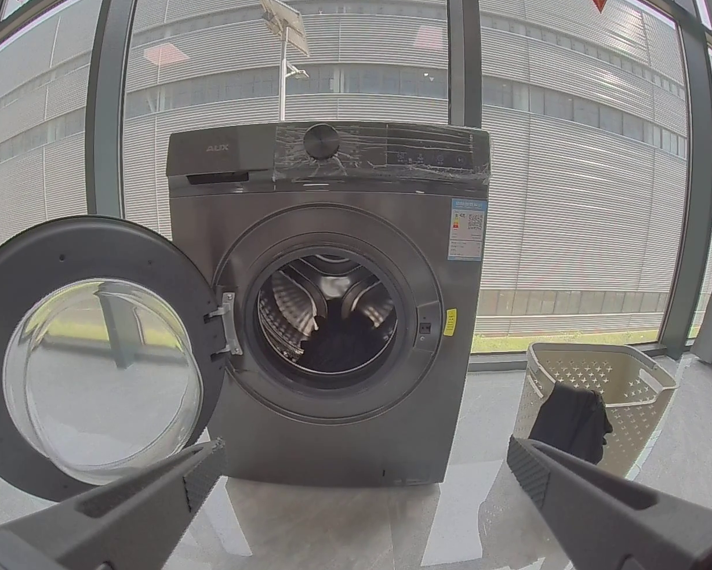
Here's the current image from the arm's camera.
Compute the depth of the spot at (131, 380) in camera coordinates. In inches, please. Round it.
about 15in
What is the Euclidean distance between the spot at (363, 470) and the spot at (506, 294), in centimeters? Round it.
about 95cm
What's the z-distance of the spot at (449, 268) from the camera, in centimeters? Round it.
about 53cm
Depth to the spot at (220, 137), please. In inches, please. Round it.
about 19in
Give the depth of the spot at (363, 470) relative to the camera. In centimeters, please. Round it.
about 66cm
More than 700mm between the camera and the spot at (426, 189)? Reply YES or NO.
NO
